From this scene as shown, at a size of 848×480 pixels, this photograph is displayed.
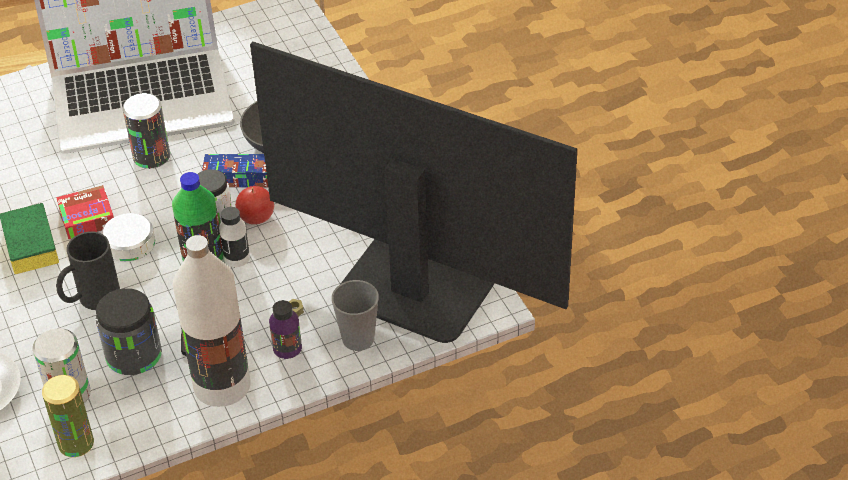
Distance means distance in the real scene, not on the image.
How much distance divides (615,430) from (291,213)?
97.0 centimetres

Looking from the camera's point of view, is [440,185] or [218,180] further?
[218,180]

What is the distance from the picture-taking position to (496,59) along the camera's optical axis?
419.5cm

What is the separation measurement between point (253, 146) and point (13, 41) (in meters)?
1.712

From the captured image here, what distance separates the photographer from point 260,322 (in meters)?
2.579

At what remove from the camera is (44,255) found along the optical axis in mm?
2656

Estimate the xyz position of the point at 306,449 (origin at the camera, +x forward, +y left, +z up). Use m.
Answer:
(3.341, 0.241, -0.430)

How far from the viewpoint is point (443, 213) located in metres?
2.457

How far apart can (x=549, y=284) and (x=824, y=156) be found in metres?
1.678

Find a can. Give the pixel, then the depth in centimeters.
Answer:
(68,415), 233.0 centimeters

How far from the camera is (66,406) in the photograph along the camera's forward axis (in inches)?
91.16

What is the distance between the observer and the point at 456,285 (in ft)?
8.566

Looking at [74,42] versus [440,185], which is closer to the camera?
[440,185]

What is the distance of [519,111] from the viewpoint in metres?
4.052

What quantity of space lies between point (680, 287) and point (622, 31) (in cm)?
91.1

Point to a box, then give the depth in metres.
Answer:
[85, 211], 2.722 metres

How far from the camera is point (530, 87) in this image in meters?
4.115

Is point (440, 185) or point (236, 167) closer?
point (440, 185)

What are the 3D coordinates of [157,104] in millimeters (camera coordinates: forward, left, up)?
(2766, 453, 230)
